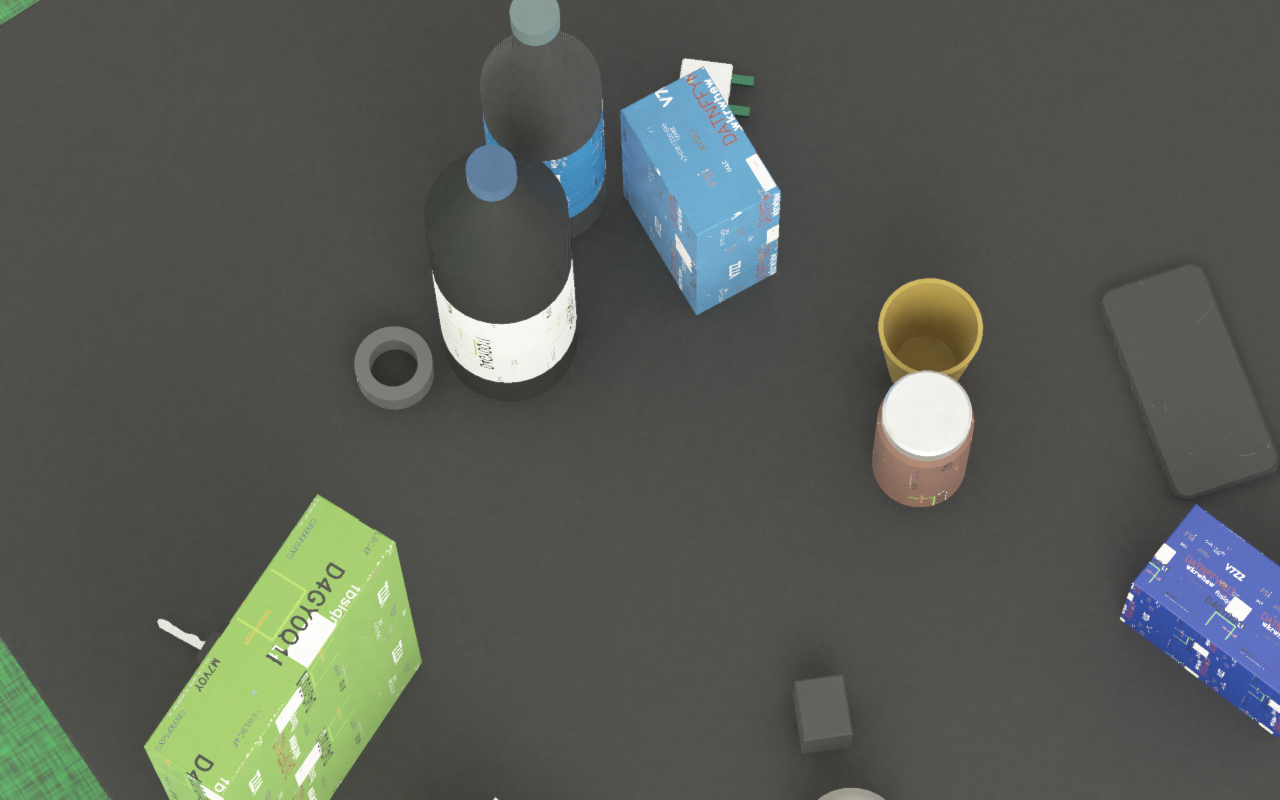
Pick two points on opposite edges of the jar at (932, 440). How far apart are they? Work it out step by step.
Physical span ≈ 5.9 cm
Opposite edges: (876, 429), (969, 448)
Span in the image = √((969 - 876)² + (448 - 429)²) = 95 px
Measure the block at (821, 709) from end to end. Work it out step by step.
Physical span ≈ 4.5 cm
Opposite edges: (817, 678), (828, 749)
Span in the image = √((828 - 817)² + (749 - 678)²) = 72 px
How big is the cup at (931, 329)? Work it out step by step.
Physical span ≈ 6.7 cm
Opposite edges: (879, 332), (982, 327)
Span in the image = √((982 - 879)² + (332 - 327)²) = 103 px
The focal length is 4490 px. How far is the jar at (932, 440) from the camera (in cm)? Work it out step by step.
Depth = focal length × physical span / span in the image = 4490 × 5.9 / 95 = 278.9 cm
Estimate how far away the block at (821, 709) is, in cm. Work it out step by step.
Depth = focal length × physical span / span in the image = 4490 × 4.5 / 72 = 280.6 cm
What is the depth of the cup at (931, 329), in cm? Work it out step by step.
Depth = focal length × physical span / span in the image = 4490 × 6.7 / 103 = 292.1 cm
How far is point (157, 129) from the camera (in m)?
3.000
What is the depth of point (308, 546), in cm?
261.8
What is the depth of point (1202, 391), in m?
2.926
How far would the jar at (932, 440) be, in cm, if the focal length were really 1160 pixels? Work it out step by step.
Depth = focal length × physical span / span in the image = 1160 × 5.9 / 95 = 72.0 cm
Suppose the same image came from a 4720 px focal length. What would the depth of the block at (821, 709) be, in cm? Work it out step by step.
Depth = focal length × physical span / span in the image = 4720 × 4.5 / 72 = 295.0 cm
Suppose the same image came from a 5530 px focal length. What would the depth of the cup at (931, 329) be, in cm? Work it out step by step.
Depth = focal length × physical span / span in the image = 5530 × 6.7 / 103 = 359.7 cm
